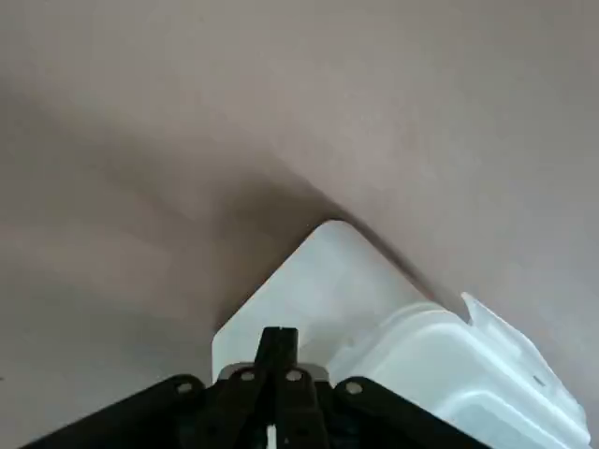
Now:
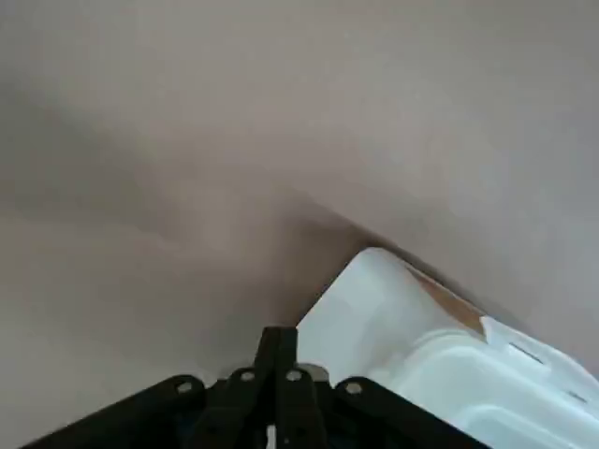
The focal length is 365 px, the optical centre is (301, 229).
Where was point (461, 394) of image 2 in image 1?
[446, 377]
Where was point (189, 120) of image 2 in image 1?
[128, 36]
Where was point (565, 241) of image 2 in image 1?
[520, 230]
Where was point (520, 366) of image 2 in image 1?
[498, 348]
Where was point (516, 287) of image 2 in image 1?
[471, 275]
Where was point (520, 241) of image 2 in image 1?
[481, 227]
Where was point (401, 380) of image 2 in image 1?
[377, 361]
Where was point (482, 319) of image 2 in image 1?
[463, 297]
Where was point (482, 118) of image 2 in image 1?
[460, 87]
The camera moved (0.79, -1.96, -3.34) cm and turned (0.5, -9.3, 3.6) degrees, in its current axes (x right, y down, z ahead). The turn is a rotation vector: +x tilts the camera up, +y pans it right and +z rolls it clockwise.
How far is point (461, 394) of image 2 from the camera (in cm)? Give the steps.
In image 1: (446, 377)
Lens distortion: small
Corrected for the turn = (446, 377) rotated by (-0.5, 9.3, -3.6) degrees = (531, 381)
Disparity in x = 531 - 461 = 70 px
Pixels from centre = 531 - 301 = 230 px
Depth = (focal length × move right - pixels from centre × move ahead) / disparity = (365 × 0.79 - 230 × (-3.34)) / 70 = (288.35 - (-768.2)) / 70 = 1056.55 / 70 = 15.1 cm
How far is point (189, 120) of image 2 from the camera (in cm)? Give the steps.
In image 1: (128, 36)
Lens distortion: small
Corrected for the turn = (128, 36) rotated by (-0.5, 9.3, -3.6) degrees = (186, 61)
Disparity in y = 61 - 120 = -59 px
Pixels from centre = 61 - 229 = -168 px
Depth = (focal length × move down - pixels from centre × move ahead) / disparity = (365 × (-1.96) - (-168) × (-3.34)) / (-59) = (-715.4 - 561.12) / (-59) = -1276.52 / (-59) = 21.6 cm
